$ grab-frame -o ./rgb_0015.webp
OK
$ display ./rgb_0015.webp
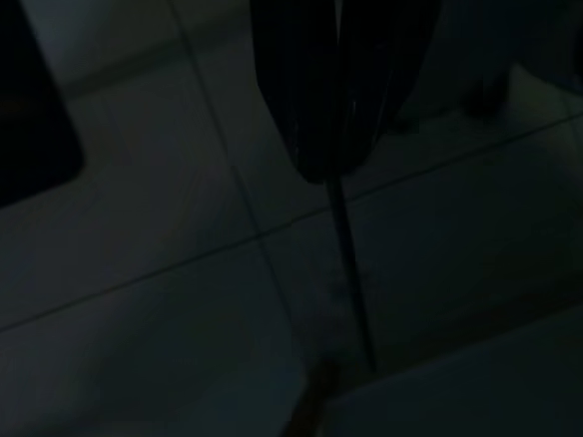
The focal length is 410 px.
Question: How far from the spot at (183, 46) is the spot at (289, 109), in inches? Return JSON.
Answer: {"answer_in": 26.5}

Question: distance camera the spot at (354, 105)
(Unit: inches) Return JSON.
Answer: {"answer_in": 3.0}

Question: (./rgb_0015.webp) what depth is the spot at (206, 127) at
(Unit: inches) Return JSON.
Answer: {"answer_in": 26.7}

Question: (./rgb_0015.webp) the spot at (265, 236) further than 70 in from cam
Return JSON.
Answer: {"answer": false}

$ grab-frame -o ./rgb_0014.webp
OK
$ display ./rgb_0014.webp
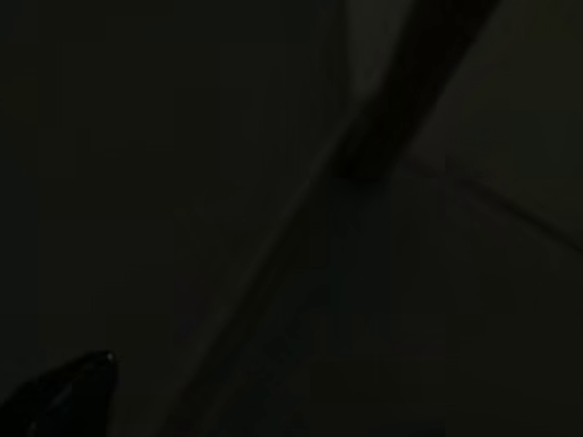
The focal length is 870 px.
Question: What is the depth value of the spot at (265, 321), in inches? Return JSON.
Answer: {"answer_in": 27.4}

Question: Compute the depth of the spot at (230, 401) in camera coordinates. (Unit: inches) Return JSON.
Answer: {"answer_in": 26.9}

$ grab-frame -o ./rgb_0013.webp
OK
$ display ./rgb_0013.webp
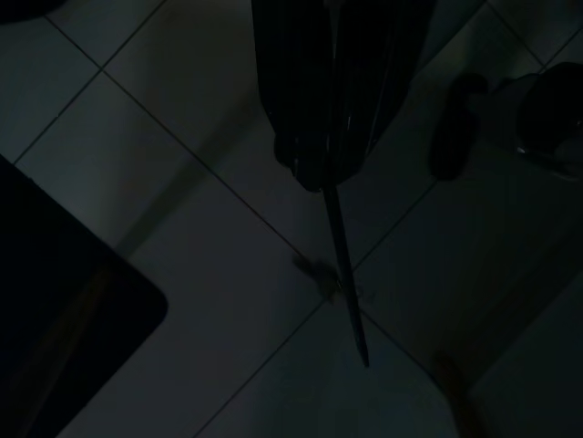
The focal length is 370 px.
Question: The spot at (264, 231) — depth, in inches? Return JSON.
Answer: {"answer_in": 27.0}

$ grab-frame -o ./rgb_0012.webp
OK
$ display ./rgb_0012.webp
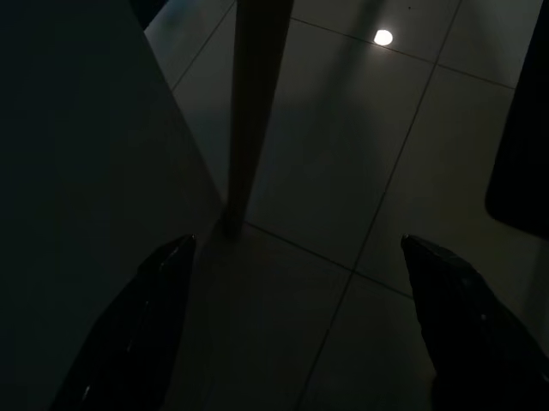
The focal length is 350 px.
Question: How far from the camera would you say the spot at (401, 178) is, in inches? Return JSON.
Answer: {"answer_in": 31.7}

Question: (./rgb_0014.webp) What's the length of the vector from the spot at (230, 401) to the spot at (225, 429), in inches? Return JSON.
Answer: {"answer_in": 0.9}

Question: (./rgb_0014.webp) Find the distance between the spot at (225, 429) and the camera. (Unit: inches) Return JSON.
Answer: {"answer_in": 26.7}

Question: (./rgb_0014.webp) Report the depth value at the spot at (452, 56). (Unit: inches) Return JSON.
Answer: {"answer_in": 17.0}

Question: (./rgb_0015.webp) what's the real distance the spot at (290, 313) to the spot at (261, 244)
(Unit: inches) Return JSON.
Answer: {"answer_in": 5.1}

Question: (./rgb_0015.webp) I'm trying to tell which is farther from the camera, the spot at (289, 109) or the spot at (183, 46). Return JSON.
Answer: {"answer": "spot at (183, 46)"}

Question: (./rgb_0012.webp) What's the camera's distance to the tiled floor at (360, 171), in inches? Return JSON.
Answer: {"answer_in": 32.0}

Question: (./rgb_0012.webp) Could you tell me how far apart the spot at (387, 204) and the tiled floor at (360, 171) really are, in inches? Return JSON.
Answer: {"answer_in": 3.8}

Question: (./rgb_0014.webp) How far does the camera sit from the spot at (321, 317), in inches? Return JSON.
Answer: {"answer_in": 27.2}

